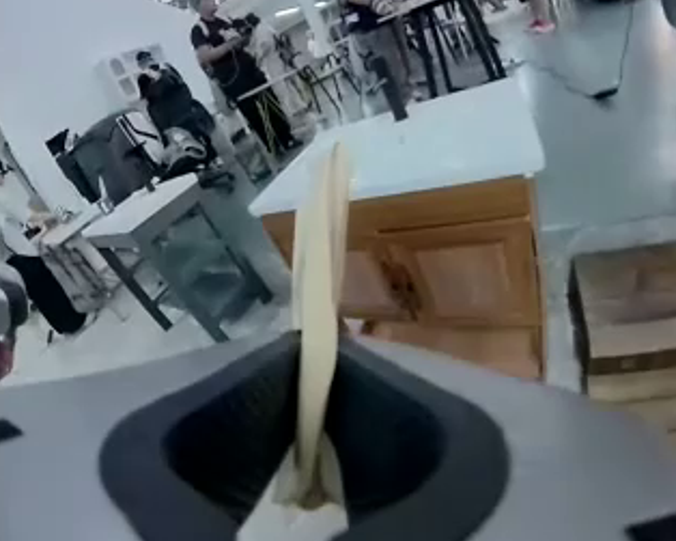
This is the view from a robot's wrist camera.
Estimate how far from the lens the spot at [248, 85] is. (in centimeters) No need to be exact. -> 235 centimeters.
Which of these two is further from the camera: the spot at [403, 210], the spot at [121, 233]? -> The spot at [121, 233].
Of the spot at [509, 365] and the spot at [102, 95], which lies nearer to the camera? -> The spot at [509, 365].
The spot at [580, 197] is it farther from camera than the spot at [24, 281]? -> No.
how far apart the spot at [24, 281] and the spot at [403, 210]
(in centimeters) No need to be exact. -> 312 centimeters.
